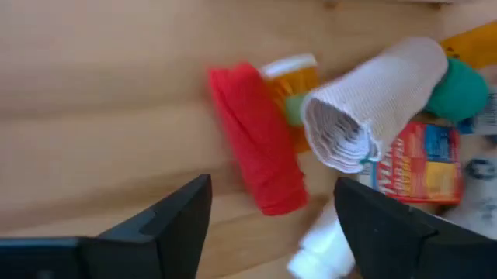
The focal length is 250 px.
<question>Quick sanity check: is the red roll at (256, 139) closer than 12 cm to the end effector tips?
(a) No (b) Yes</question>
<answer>b</answer>
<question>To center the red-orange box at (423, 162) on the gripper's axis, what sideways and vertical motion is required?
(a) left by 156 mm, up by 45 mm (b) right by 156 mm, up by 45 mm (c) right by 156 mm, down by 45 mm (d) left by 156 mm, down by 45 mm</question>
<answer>c</answer>
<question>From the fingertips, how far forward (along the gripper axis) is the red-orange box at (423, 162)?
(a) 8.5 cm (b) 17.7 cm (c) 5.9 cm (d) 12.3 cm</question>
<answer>d</answer>
